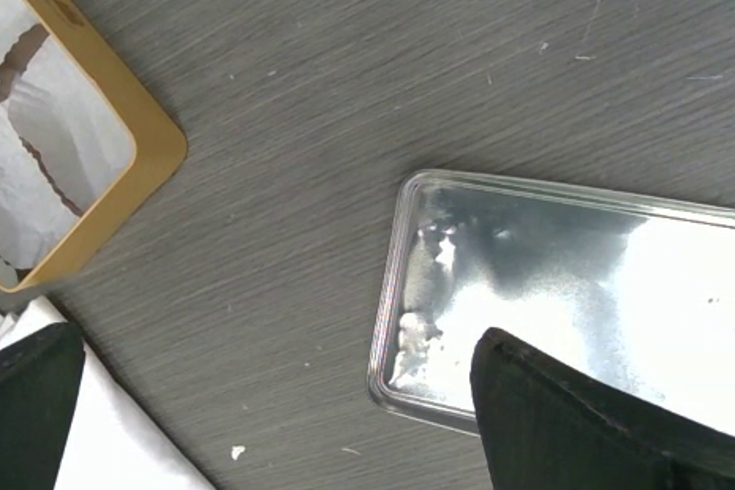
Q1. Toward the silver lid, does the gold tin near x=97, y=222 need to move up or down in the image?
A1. Down

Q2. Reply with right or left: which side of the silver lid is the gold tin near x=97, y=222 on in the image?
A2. Left

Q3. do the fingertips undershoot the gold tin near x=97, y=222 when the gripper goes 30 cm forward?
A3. No

